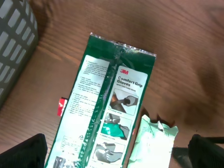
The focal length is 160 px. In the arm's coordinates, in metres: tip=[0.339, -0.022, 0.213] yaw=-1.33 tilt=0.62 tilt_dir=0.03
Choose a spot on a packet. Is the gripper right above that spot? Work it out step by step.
Packet: pixel (101, 111)
Spot straight below the gripper: (99, 121)
Offset right in the image ≈ 0.003 m
Offset up in the image ≈ 0.019 m
Image right, in the arm's axes = (cos(yaw), sin(yaw)) = (cos(-1.33), sin(-1.33)) = (0.238, -0.971)
Image up, in the arm's axes = (-sin(yaw), cos(yaw)) = (0.971, 0.238)
Move = offset right × image right + offset up × image up = 0.003 × (0.238, -0.971) + 0.019 × (0.971, 0.238) = (0.019, 0.002) m
Goal = tip + move = (0.339, -0.022) + (0.019, 0.002) = (0.358, -0.020) m
Length of the move = √(0.019² + 0.002²) = 0.019 m
Lined up (within 0.02 m)? 0.019 < 0.02, so yes
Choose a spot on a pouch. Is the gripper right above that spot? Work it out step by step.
Pouch: pixel (152, 147)
Spot straight below the gripper: (99, 121)
Offset right in the image ≈ 0.098 m
Offset up in the image ≈ -0.047 m
Image right, in the arm's axes = (cos(yaw), sin(yaw)) = (cos(-1.33), sin(-1.33)) = (0.238, -0.971)
Image up, in the arm's axes = (-sin(yaw), cos(yaw)) = (0.971, 0.238)
Move = offset right × image right + offset up × image up = 0.098 × (0.238, -0.971) + (-0.047) × (0.971, 0.238) = (-0.022, -0.106) m
Goal = tip + move = (0.339, -0.022) + (-0.022, -0.106) = (0.317, -0.128) m
Length of the move = √((-0.022)² + (-0.106)²) = 0.108 m
Lined up (within 0.02 m)? 0.108 ≥ 0.02, so no
